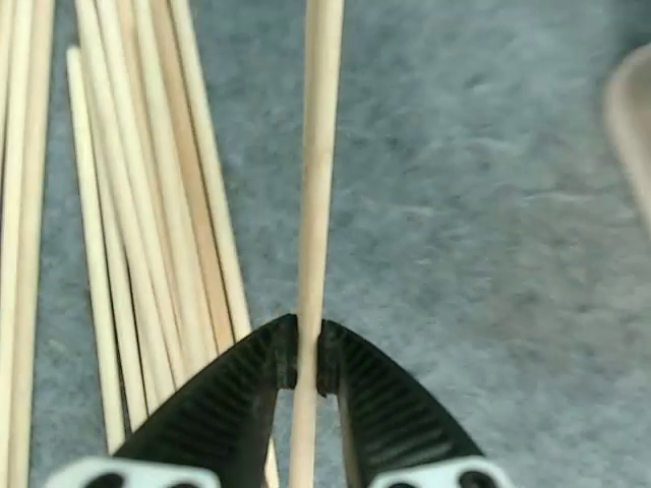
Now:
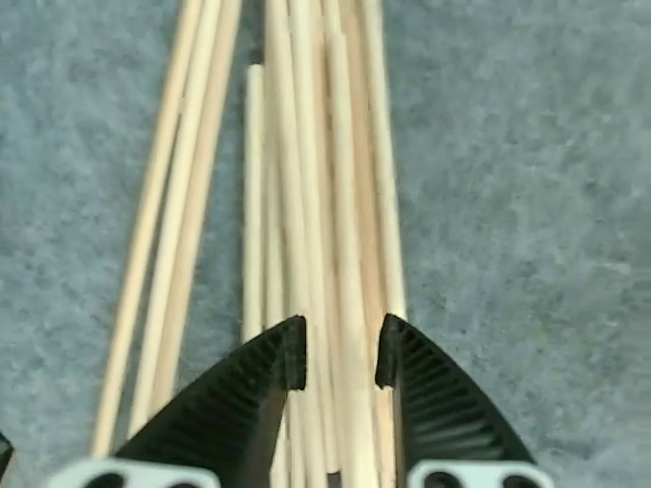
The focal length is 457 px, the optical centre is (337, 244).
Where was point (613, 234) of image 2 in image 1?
[419, 182]
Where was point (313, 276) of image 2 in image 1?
[146, 239]
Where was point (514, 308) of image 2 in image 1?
[337, 254]
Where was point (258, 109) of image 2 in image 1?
[80, 89]
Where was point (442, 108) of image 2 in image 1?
[255, 78]
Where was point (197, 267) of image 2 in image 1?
[42, 241]
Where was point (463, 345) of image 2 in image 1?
[296, 291]
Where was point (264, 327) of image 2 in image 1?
[110, 290]
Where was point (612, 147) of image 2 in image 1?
[411, 104]
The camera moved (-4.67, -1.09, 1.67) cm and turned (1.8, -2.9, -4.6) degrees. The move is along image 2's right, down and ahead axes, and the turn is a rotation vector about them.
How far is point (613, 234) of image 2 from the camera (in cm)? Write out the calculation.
Match in image 1: (419, 182)
Lens distortion: small
Without the rotation = (419, 182) rotated by (-1.8, 2.9, 4.6) degrees = (447, 204)
Shift in x = 447 - 613 = -166 px
Pixels from centre = 447 - 337 = 110 px
Depth = (focal length * move right - pixels from centre * move ahead) / shift = (457 * (-4.67) - 110 * 1.67) / (-166) = (-2134.19 - 183.7) / (-166) = -2317.89 / (-166) = 14.0 cm
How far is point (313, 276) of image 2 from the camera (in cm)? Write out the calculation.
Match in image 1: (146, 239)
Lens distortion: small
Without the rotation = (146, 239) rotated by (-1.8, 2.9, 4.6) degrees = (173, 239)
Shift in x = 173 - 313 = -140 px
Pixels from centre = 173 - 337 = -164 px
Depth = (focal length * move right - pixels from centre * move ahead) / shift = (457 * (-4.67) - (-164) * 1.67) / (-140) = (-2134.19 - (-273.88)) / (-140) = -1860.31 / (-140) = 13.3 cm
